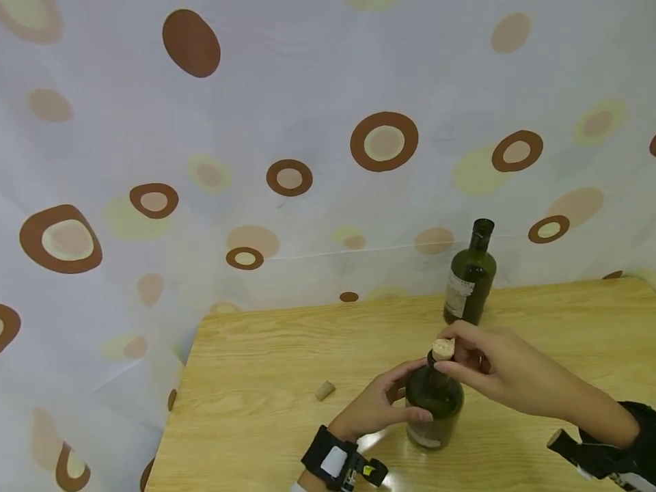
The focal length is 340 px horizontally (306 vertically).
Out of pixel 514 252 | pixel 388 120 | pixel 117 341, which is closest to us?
pixel 388 120

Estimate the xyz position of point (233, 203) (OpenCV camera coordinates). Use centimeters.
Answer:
(-16.4, -8.2, 58.8)

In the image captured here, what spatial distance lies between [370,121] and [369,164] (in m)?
0.073

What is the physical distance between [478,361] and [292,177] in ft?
1.290

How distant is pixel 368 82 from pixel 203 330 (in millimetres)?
670

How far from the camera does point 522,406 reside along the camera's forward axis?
293 mm

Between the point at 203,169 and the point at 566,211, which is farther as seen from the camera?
the point at 566,211

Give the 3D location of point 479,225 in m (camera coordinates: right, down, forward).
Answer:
(0.234, -0.035, 0.519)

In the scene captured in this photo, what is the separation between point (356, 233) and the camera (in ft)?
2.065

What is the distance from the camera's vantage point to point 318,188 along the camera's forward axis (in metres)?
0.566

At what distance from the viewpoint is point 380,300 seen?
77.4 cm

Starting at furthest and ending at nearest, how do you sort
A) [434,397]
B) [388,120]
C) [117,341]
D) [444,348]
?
[117,341] → [388,120] → [434,397] → [444,348]

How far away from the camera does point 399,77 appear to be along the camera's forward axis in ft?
1.424

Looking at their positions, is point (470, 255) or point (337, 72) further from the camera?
point (470, 255)

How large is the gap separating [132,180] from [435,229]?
1.686ft

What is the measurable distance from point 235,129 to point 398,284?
0.476 m

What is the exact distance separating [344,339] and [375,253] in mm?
219

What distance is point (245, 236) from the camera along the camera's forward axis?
2.126ft

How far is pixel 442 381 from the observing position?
39.7cm

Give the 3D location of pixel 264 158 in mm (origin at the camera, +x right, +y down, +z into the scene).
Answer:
(-98, -149, 525)

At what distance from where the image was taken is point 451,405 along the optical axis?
1.406ft

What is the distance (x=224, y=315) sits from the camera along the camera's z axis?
2.653 ft

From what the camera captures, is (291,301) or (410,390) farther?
(291,301)
